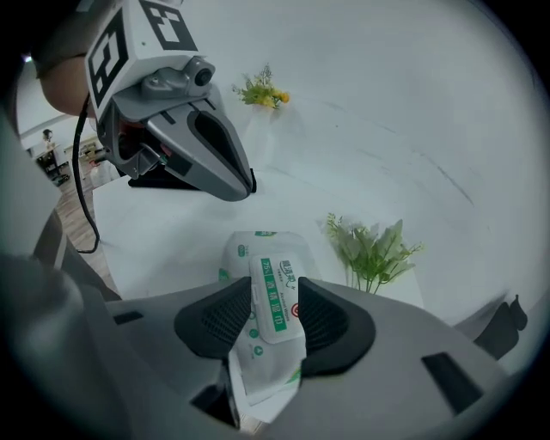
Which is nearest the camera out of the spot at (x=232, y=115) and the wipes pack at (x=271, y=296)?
Closer: the wipes pack at (x=271, y=296)
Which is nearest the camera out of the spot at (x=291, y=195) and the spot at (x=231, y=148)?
Closer: the spot at (x=231, y=148)
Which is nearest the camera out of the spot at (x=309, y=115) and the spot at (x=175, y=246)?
Closer: the spot at (x=175, y=246)
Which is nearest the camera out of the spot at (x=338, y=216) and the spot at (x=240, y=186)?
Closer: the spot at (x=240, y=186)
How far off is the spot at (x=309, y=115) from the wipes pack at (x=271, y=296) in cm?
About 54 cm.
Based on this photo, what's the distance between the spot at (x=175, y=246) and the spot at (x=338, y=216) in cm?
I get 40 cm.
